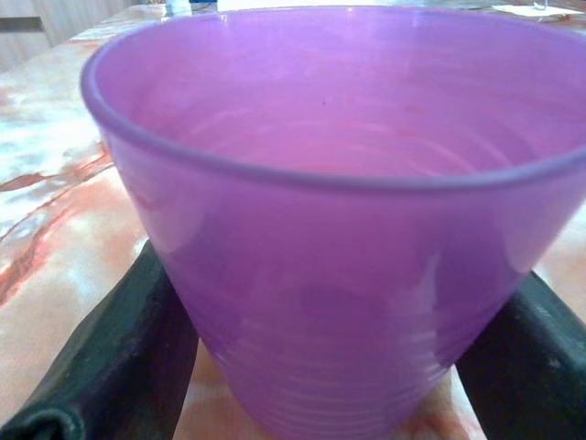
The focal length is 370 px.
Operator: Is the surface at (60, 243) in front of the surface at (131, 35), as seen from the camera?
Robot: no
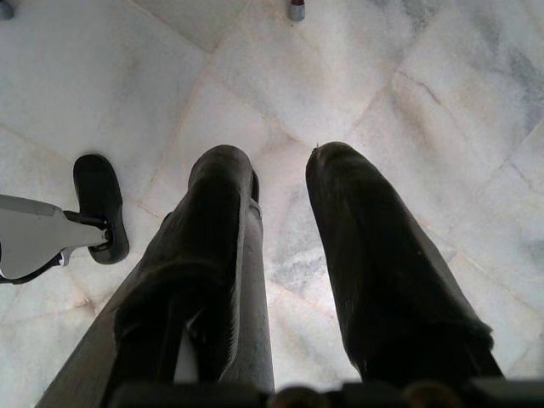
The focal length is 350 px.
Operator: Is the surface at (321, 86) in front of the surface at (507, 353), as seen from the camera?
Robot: yes
